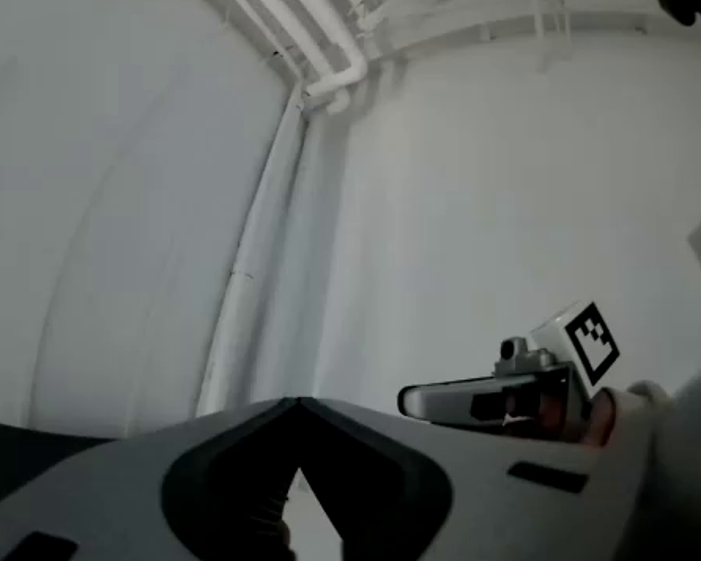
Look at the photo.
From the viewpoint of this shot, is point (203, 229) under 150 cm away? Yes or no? Yes.
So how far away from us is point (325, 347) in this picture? 107.5 cm.
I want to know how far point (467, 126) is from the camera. 120.2 cm.
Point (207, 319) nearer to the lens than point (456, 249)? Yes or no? Yes.
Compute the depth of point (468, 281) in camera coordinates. 96.7 cm.
